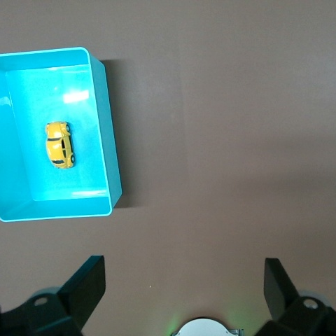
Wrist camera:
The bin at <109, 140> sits 57.2 centimeters from the camera.
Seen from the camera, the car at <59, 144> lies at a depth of 58.1 centimeters.
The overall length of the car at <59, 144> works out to 10.3 centimeters.
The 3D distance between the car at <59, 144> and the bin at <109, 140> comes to 11.0 centimeters.
